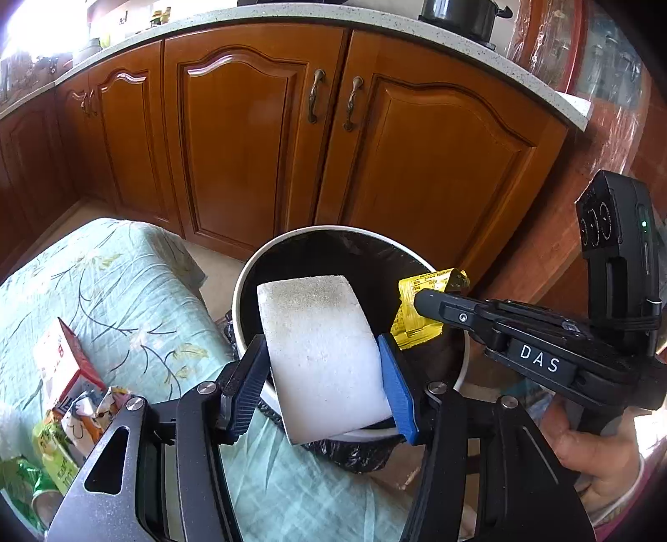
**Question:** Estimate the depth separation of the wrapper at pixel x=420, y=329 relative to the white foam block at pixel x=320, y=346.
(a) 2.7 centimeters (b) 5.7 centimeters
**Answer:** (b) 5.7 centimeters

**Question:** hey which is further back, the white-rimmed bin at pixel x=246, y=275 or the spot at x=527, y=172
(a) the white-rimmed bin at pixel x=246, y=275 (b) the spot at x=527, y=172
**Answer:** (b) the spot at x=527, y=172

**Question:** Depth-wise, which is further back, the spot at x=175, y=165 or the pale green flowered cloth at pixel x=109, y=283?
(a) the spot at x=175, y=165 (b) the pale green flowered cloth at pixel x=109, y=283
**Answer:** (a) the spot at x=175, y=165

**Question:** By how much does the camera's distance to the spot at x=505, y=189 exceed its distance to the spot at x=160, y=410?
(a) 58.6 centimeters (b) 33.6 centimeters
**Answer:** (b) 33.6 centimeters

